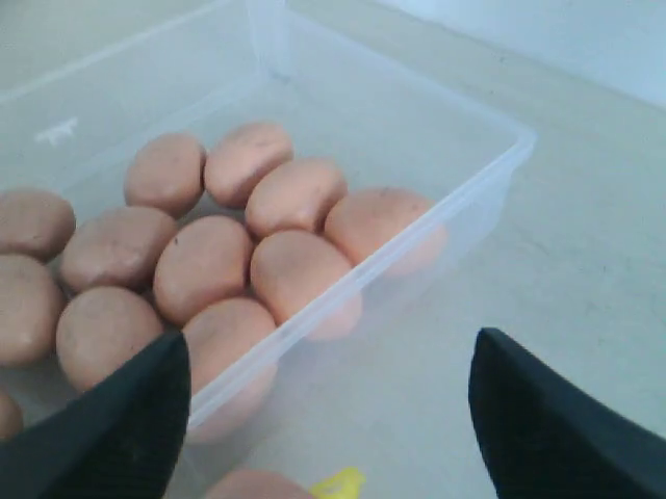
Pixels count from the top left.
### depth of pixel (33, 397)
Answer in inches. Answer in JSON.
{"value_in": 9.4}

### Please report the distance between the lens and pixel (300, 113). Answer in inches. Answer in JSON.
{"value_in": 14.6}

### Next, the distance between pixel (33, 397) and pixel (172, 66). Answer in inches. Answer in JSON.
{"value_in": 8.7}

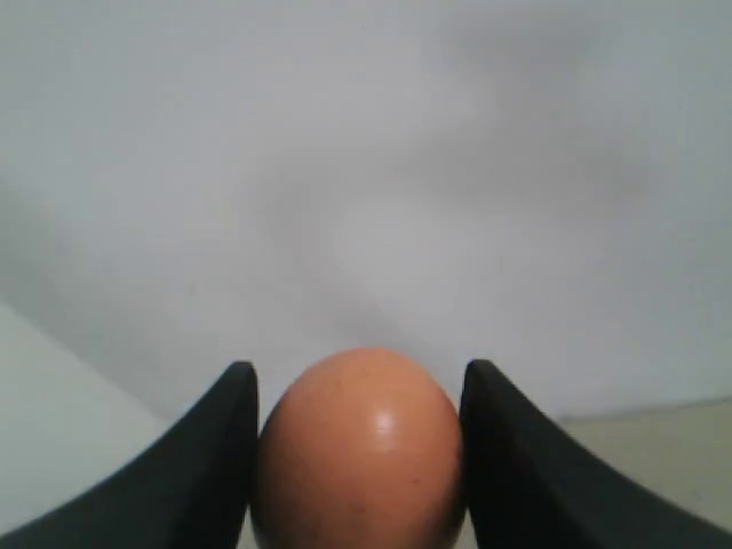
### depth of pixel (238, 112)
Answer in inches. Answer in JSON.
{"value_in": 15.2}

### Please report the distance between the lens and pixel (245, 301). Answer in inches. Answer in JSON.
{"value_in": 23.3}

### Next, the distance between pixel (245, 301) and pixel (620, 114). Answer in inches. Answer in JSON.
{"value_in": 16.3}

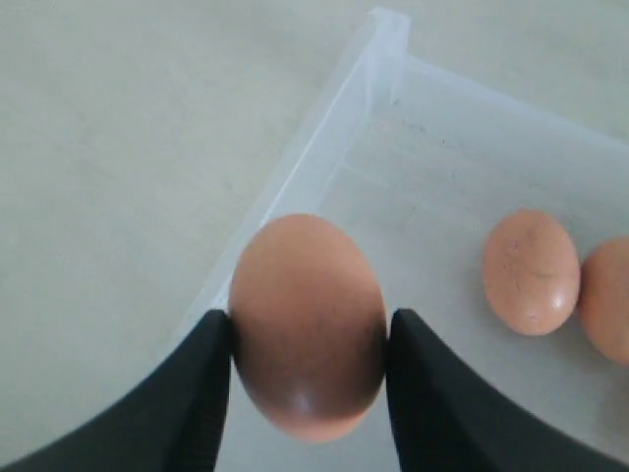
### depth of pixel (186, 300)
Answer in inches. Answer in JSON.
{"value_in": 11.0}

### Please report the distance between the lens and pixel (302, 209). Answer in inches. Answer in JSON.
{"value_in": 11.1}

### Next, the distance between pixel (606, 264) and pixel (548, 130). Answer in inches. Answer in JSON.
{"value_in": 3.5}

